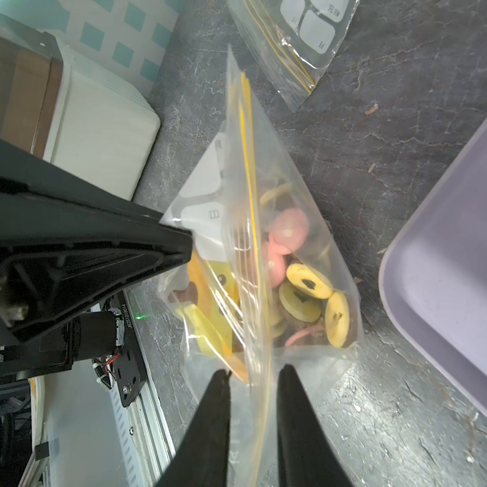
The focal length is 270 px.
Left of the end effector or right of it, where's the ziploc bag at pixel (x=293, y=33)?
right
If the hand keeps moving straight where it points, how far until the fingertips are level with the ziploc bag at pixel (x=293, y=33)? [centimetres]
20.5 cm
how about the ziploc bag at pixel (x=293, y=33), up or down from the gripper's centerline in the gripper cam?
up
